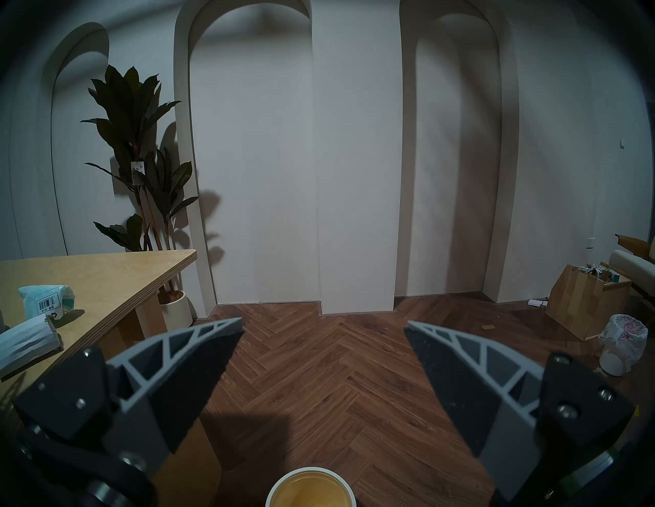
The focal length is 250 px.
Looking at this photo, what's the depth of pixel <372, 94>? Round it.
1.3 m.
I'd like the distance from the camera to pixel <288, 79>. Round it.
1.4 m.
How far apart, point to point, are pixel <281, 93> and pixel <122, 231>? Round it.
1.3 m.
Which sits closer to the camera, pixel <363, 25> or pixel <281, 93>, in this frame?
Pixel <363, 25>.
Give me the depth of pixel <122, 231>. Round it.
1.3 m.
